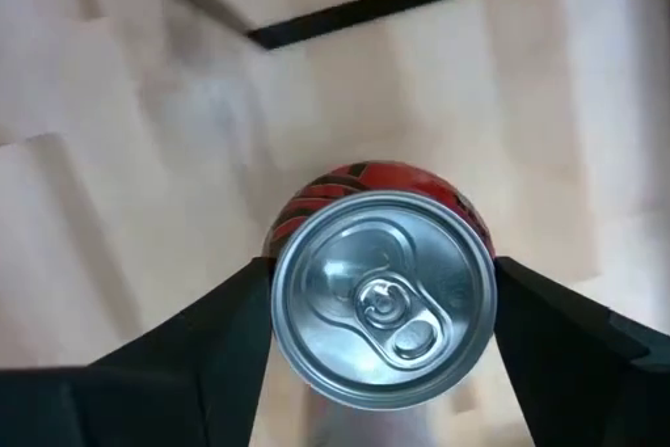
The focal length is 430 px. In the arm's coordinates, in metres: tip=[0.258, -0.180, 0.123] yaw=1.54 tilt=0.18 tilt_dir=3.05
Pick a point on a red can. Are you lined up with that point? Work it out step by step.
Red can: pixel (383, 300)
Where the gripper would land: (391, 280)
Offset right in the image ~ -0.003 m
Offset up in the image ~ -0.003 m
Image right, in the arm's axes = (cos(yaw), sin(yaw)) = (cos(1.54), sin(1.54)) = (0.031, 1.000)
Image up, in the arm's axes = (-sin(yaw), cos(yaw)) = (-1.000, 0.031)
Move = offset right * image right + offset up * image up = -0.003 * (0.031, 1.000) + (-0.003) * (-1.000, 0.031) = (0.003, -0.003) m
Target = tip + move = (0.258, -0.180) + (0.003, -0.003) = (0.261, -0.183) m
Distance to move = sqrt(0.003**2 + (-0.003)**2) = 0.004 m
Lined up (within 0.02 m)? 0.004 < 0.02, so yes
